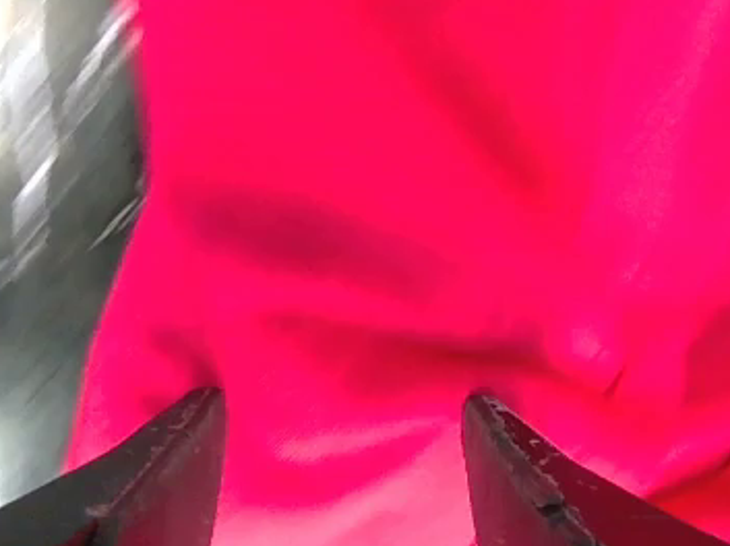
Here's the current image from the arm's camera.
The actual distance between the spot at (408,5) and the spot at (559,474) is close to 71 mm.
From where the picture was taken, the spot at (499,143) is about 132 mm away.
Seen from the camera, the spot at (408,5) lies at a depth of 121 mm.
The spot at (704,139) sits 135 mm from the camera.
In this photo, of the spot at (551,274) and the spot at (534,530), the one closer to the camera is the spot at (534,530).
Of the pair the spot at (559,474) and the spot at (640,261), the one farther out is the spot at (640,261).
